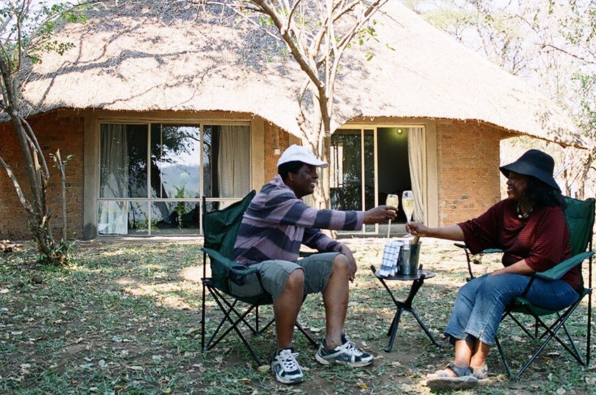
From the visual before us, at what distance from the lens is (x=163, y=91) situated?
9.09 m

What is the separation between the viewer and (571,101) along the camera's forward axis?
16.5 metres

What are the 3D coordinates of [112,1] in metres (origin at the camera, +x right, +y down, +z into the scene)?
(-3.10, -3.27, 10.85)

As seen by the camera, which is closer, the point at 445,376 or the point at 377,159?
the point at 445,376

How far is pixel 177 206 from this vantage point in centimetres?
1030

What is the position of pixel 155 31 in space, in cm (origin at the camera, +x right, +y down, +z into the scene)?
(-225, -262, 1033)

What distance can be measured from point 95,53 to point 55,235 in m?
2.73

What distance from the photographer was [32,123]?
31.3 ft

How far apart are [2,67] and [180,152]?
459 cm

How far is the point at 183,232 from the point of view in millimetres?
10224

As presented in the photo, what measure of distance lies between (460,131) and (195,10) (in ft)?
15.8

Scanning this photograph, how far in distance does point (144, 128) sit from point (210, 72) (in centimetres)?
144

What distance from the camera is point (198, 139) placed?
33.5 feet

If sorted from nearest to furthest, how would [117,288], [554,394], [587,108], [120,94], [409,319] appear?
1. [554,394]
2. [409,319]
3. [117,288]
4. [120,94]
5. [587,108]

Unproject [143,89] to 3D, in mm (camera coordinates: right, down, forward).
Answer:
(-2157, -1505, 9110)

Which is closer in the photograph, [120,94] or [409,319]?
[409,319]

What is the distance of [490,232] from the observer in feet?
11.0

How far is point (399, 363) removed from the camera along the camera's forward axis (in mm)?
3326

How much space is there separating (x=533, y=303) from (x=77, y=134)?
8.06 meters

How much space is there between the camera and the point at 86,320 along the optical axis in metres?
4.34

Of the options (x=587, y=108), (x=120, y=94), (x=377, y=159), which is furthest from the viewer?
(x=587, y=108)

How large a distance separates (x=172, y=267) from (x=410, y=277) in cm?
398

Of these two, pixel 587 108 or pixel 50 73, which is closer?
pixel 50 73
